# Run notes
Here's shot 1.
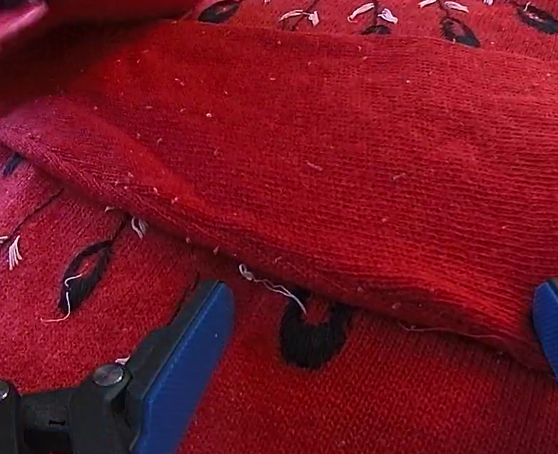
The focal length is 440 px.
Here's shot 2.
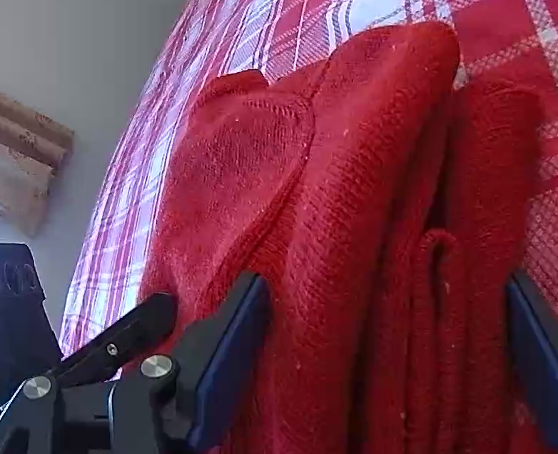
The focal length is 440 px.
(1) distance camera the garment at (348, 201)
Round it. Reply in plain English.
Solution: The garment at (348, 201) appears at a camera distance of 0.10 m.
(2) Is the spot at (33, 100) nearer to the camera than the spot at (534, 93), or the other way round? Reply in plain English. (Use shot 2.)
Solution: Of the two, the spot at (534, 93) and the spot at (33, 100), the one nearest the camera is the spot at (534, 93).
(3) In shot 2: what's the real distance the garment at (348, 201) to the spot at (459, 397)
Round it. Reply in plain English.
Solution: The real-world distance between the garment at (348, 201) and the spot at (459, 397) is approximately 0.05 m.
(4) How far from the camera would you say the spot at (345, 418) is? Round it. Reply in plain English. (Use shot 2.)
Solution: The estimated depth of the spot at (345, 418) from the camera is 0.10 m.
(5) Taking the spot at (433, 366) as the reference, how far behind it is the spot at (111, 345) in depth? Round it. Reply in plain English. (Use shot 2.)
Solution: Taking the spot at (433, 366) as the reference, the spot at (111, 345) is farther away by 0.09 m.
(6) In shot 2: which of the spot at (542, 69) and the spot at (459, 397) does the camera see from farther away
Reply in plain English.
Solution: Between the spot at (459, 397) and the spot at (542, 69), the one that lies farther from the camera is the spot at (542, 69).
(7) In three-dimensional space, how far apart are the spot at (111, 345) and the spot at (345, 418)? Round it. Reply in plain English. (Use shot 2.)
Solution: The distance of the spot at (111, 345) from the spot at (345, 418) is about 0.13 m.
